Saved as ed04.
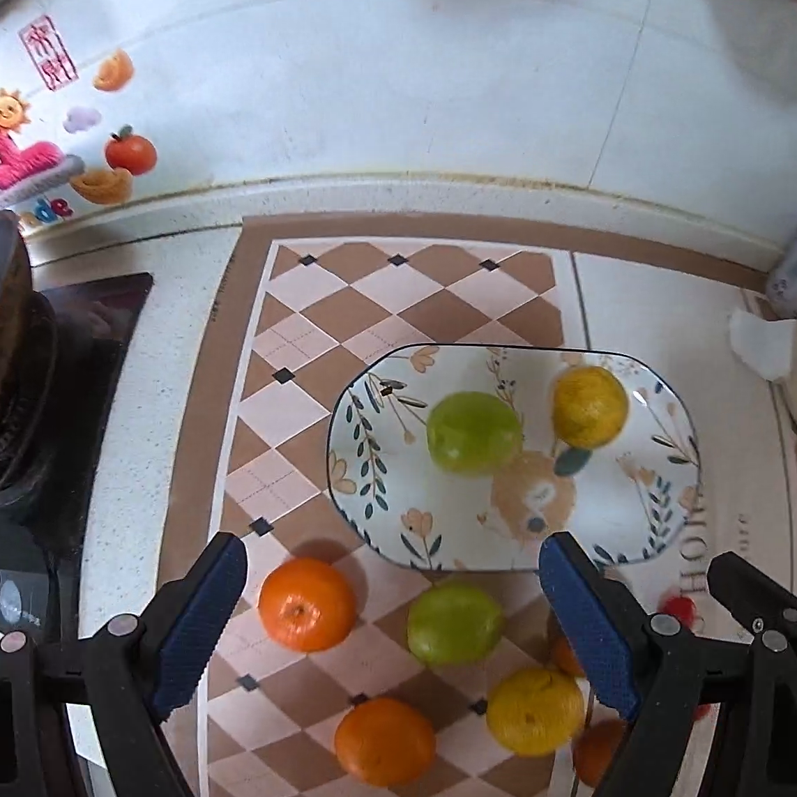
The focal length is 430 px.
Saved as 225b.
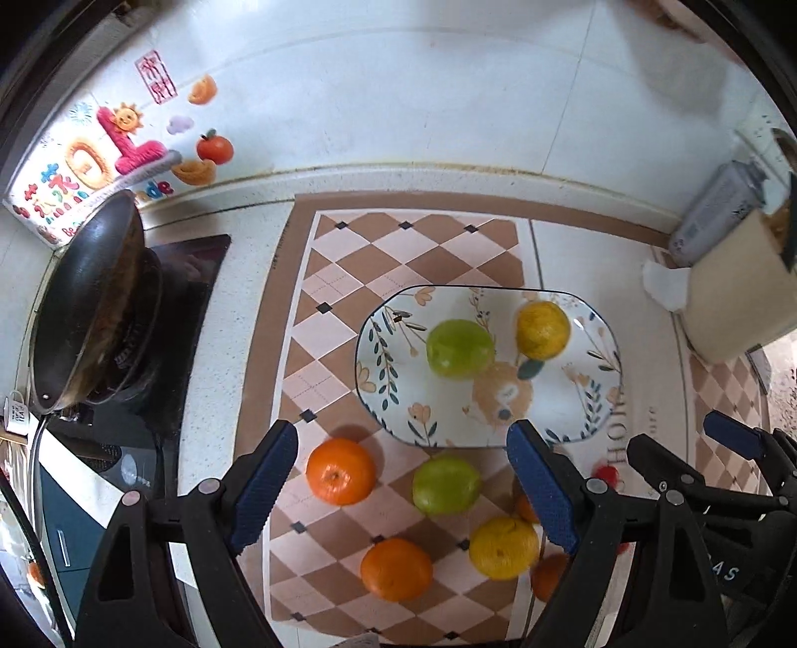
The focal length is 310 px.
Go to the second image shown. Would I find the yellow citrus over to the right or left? right
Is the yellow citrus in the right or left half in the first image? right
